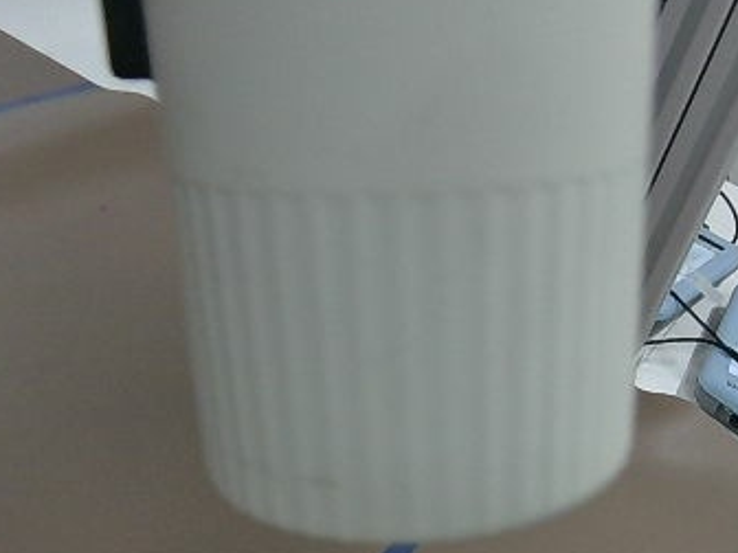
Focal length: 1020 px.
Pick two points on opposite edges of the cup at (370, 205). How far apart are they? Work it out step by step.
True size ≈ 5.7 cm
Endpoints: (179, 205), (644, 205)
Apparent size = 644 - 179 = 465 px
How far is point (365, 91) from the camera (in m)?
0.10
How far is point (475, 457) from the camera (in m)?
0.12
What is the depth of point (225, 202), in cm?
11.5
